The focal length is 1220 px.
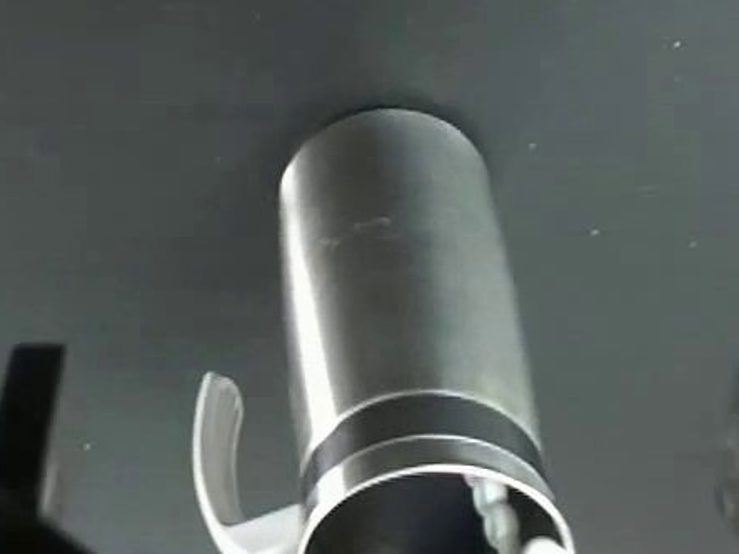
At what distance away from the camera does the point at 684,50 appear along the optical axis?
55.2cm

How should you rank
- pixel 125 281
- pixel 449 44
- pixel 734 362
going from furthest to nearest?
pixel 734 362
pixel 125 281
pixel 449 44

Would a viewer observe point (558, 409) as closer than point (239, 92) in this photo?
No

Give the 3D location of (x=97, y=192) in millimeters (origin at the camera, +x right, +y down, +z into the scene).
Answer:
(-129, -40, 569)

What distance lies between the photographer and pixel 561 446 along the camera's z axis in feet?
2.201

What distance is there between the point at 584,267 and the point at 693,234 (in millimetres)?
51

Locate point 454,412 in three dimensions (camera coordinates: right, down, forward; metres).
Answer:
(0.025, 0.042, 0.388)

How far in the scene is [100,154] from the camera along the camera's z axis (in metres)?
0.558

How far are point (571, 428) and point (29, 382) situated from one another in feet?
1.795

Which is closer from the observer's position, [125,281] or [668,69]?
[668,69]

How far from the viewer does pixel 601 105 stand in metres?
0.563

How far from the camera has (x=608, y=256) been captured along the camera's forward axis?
607mm

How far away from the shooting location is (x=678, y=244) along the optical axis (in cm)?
60.6

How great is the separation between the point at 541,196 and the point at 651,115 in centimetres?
5.9

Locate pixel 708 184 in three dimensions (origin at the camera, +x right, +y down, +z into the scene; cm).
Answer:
(15.1, -4.3, 58.9)

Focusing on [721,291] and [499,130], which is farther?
[721,291]

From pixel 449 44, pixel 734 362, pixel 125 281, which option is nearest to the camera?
pixel 449 44

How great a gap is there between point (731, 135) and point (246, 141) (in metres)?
0.215

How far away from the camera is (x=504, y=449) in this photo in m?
0.380

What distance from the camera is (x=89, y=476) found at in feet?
2.175

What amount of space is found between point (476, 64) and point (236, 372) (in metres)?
0.201

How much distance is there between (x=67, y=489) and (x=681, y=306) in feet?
1.100

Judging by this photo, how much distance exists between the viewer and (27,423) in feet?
0.431
